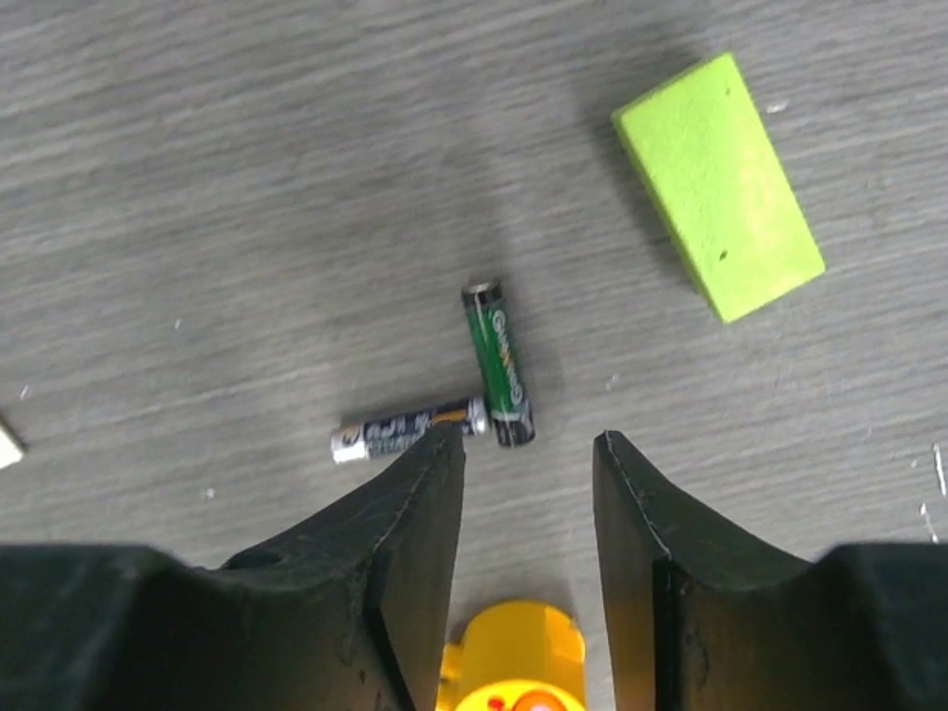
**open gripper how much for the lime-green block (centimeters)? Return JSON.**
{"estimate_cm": 2.5}

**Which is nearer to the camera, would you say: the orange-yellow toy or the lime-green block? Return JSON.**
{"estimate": "lime-green block"}

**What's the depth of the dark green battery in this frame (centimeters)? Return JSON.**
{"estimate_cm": 16.0}

